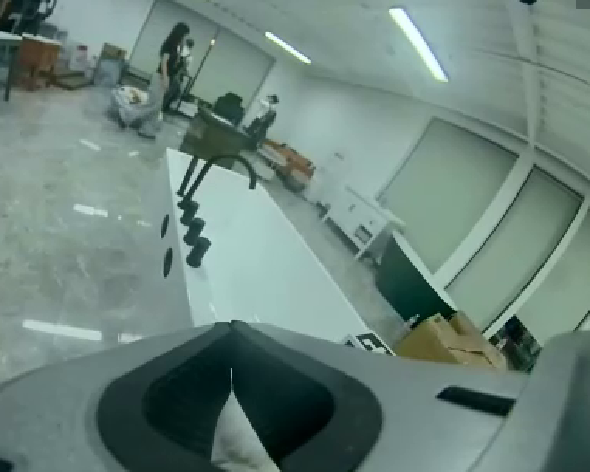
[INFO] the spot at (6,254) z distance from camera: 0.57 m
[INFO] further back: the spot at (285,0) or the spot at (360,307): the spot at (285,0)
[INFO] depth difference (the spot at (141,172) farther than the spot at (87,214)): 0.79 m
[INFO] camera depth of the spot at (115,31): 3.23 m
[INFO] sensor-to-spot at (256,313) distance: 1.29 m
[INFO] straight-line distance the spot at (360,307) to the spot at (141,172): 2.60 m
